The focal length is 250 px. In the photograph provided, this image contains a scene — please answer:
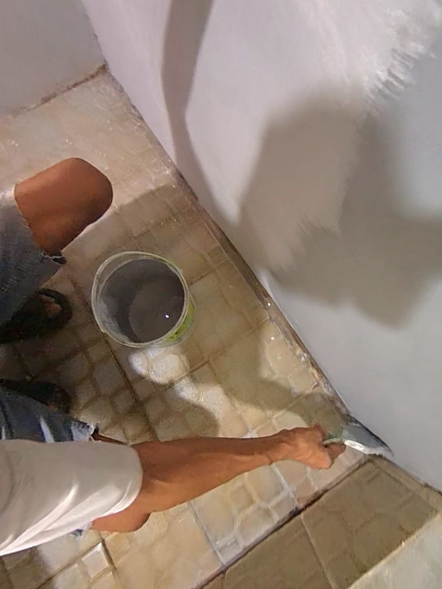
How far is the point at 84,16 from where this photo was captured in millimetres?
747

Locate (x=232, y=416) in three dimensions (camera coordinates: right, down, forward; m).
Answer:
(0.029, 0.299, 0.597)

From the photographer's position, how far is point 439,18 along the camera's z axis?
5.08 inches

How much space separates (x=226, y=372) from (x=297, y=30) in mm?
595

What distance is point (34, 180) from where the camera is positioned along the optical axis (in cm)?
46.8

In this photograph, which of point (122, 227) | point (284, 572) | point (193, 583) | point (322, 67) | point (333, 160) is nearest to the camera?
point (322, 67)

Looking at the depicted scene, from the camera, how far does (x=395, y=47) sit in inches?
5.94

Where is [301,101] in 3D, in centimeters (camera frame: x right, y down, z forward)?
(7.7, -18.4, 23.3)

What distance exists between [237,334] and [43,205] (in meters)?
0.502

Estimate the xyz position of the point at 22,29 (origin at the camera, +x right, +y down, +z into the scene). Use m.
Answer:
(-0.617, -0.823, 0.774)

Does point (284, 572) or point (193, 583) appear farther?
point (193, 583)

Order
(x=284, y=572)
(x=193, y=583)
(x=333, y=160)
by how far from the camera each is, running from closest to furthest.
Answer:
(x=333, y=160) → (x=284, y=572) → (x=193, y=583)

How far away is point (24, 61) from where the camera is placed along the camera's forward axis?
2.681 ft

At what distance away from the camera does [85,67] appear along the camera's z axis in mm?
846

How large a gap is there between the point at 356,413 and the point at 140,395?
52.6 cm

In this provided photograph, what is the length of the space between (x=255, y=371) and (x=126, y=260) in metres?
0.404

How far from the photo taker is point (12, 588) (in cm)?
51.5

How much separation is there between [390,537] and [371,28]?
628 mm

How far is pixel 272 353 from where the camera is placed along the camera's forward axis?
0.626m

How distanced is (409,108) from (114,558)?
0.863 meters

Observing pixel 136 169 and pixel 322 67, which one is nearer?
pixel 322 67

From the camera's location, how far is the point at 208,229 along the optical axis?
721 millimetres

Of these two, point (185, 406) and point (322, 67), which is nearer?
point (322, 67)
